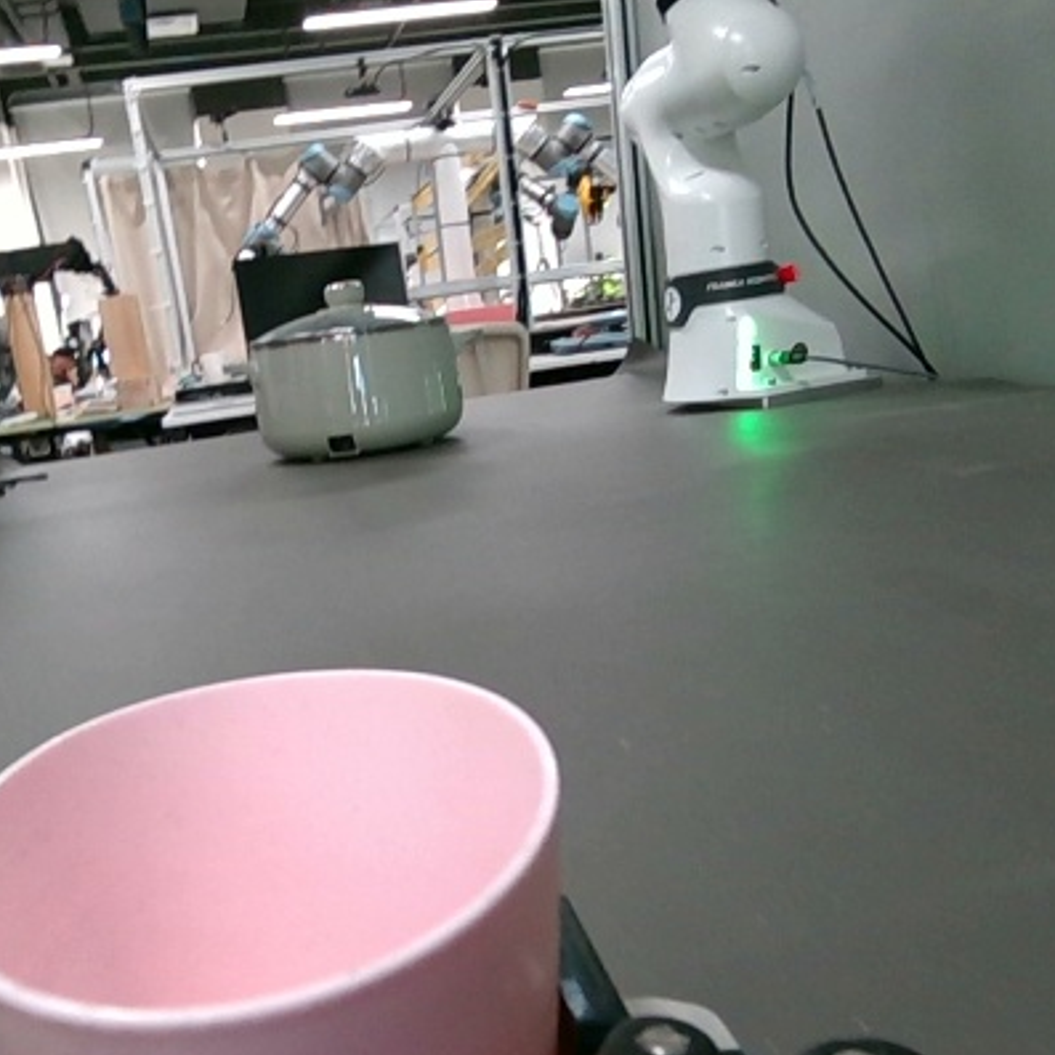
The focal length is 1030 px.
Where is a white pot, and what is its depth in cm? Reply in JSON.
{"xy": [354, 376], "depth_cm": 113.2}
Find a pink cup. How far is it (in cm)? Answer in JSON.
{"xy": [248, 918], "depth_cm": 14.8}
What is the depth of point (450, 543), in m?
0.642
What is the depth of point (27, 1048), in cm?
9.4
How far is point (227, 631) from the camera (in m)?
0.517
